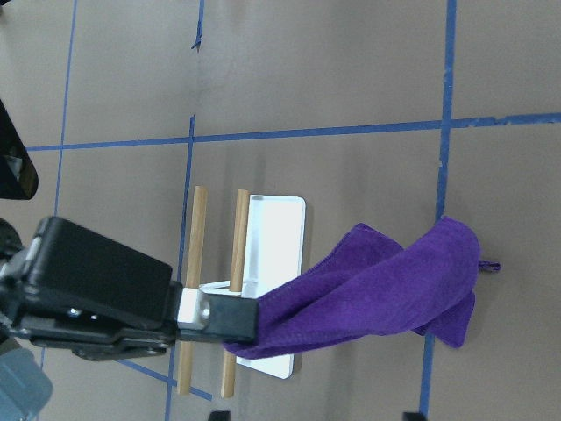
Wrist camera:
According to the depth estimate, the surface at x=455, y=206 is 443 mm from the camera.
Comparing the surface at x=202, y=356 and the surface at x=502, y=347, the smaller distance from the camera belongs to the surface at x=502, y=347.
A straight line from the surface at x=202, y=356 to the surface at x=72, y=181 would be 495 mm long.
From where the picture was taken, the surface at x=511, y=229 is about 412 mm away.
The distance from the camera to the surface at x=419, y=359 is 454 mm.
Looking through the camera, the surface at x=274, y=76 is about 588 mm away.
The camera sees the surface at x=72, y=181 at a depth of 870 mm.
